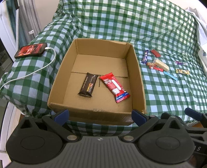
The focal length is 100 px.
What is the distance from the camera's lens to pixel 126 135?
0.061m

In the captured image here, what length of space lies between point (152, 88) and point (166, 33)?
52.4cm

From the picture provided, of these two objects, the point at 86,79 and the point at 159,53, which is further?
the point at 159,53

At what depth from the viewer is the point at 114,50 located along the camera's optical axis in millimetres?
448

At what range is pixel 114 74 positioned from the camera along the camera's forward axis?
1.383ft

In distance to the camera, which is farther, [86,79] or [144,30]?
[144,30]

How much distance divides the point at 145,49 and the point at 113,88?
43.6cm

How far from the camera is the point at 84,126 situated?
0.338 metres

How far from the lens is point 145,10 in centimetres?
46.4

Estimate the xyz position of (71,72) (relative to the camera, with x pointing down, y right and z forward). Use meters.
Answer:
(-0.063, -0.130, 0.414)

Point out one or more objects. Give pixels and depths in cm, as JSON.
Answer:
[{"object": "red wafer pack", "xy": [114, 87], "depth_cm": 36.5}, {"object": "dark chocolate bar", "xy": [88, 84], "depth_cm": 36.7}, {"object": "open cardboard box", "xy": [136, 72], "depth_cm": 33.3}, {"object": "phone", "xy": [31, 50], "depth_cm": 29.4}]

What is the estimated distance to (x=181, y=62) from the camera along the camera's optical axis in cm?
53.8

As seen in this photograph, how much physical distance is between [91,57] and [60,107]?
0.316m

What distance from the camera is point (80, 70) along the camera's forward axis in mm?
420

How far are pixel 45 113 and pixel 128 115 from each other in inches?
11.64

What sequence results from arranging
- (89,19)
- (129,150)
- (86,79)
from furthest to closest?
(89,19)
(86,79)
(129,150)

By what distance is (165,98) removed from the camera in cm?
38.4

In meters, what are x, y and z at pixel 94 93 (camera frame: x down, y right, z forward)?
(0.028, -0.025, 0.365)
